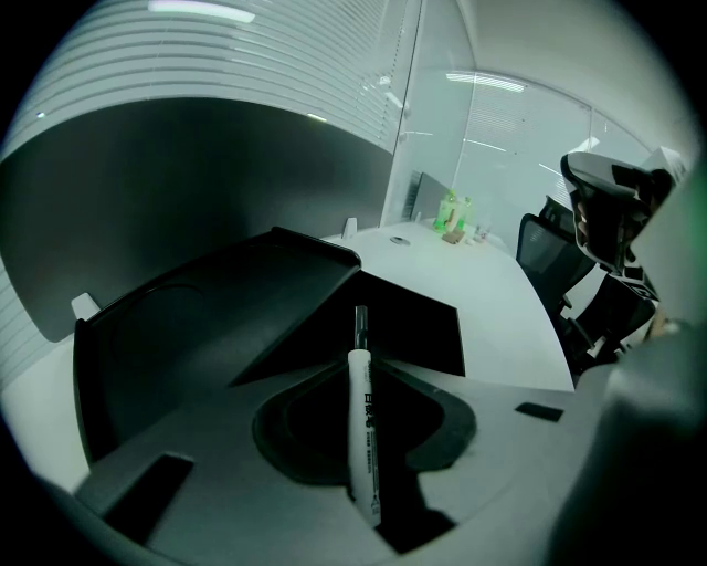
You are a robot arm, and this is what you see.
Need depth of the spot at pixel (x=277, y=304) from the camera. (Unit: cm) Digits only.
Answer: 11.1
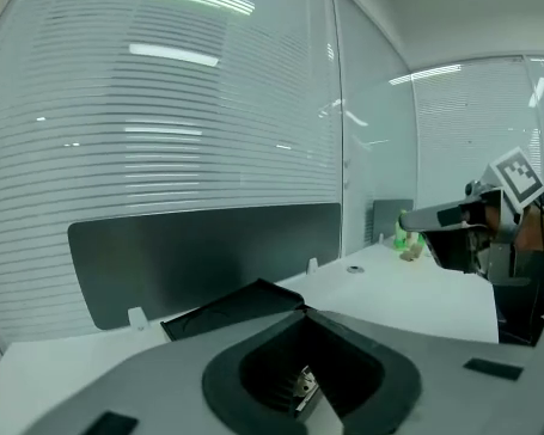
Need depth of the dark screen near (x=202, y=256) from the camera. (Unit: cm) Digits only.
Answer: 41.4
